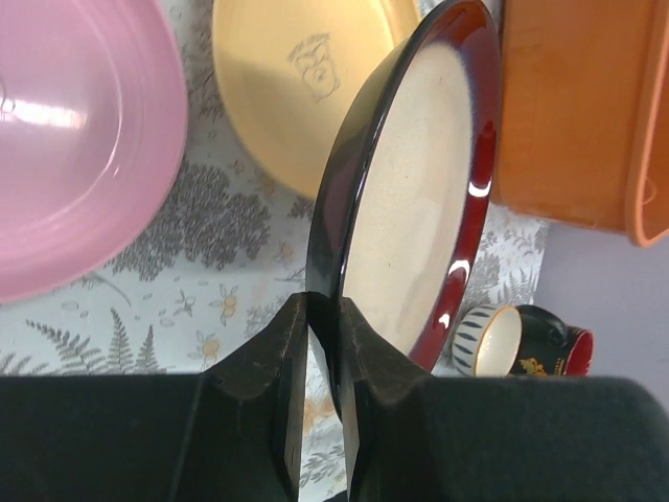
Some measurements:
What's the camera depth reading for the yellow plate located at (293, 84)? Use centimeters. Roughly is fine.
~30 cm

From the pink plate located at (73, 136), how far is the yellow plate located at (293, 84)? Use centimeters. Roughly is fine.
~15 cm

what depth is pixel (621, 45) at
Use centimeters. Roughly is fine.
~35 cm

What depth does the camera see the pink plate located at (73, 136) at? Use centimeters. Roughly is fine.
~22 cm

